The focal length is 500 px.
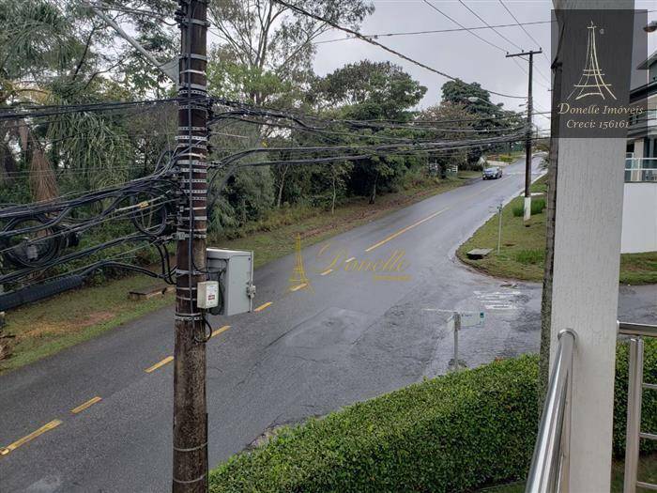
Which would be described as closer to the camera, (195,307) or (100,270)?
(195,307)

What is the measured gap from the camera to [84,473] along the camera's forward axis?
670cm

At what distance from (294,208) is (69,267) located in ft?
41.3

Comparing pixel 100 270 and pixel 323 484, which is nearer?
pixel 323 484

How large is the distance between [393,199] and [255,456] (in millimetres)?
27680

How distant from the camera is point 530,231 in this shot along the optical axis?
21.2 metres

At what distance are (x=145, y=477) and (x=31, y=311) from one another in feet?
29.0

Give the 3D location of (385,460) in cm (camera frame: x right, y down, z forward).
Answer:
(59, 223, 519)

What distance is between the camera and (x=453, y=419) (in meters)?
5.67

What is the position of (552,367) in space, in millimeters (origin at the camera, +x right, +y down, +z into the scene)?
(995, 538, 2211)

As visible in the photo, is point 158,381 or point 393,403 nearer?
point 393,403

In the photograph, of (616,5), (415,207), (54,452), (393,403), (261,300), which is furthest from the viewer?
(415,207)

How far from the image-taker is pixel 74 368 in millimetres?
9891

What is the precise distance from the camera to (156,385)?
29.8 feet

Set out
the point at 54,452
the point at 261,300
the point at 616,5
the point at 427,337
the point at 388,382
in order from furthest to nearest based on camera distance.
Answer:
the point at 261,300, the point at 427,337, the point at 388,382, the point at 54,452, the point at 616,5

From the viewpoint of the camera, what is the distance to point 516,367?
6.68 meters

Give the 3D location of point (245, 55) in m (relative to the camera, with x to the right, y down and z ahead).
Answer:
(-4.52, -10.36, 27.05)

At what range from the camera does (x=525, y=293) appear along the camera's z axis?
47.3 feet

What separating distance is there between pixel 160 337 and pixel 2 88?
703 centimetres

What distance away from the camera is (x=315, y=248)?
20.2m

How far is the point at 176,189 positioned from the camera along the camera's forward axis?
4.83 metres

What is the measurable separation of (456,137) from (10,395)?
32117 millimetres

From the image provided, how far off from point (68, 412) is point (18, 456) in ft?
3.89
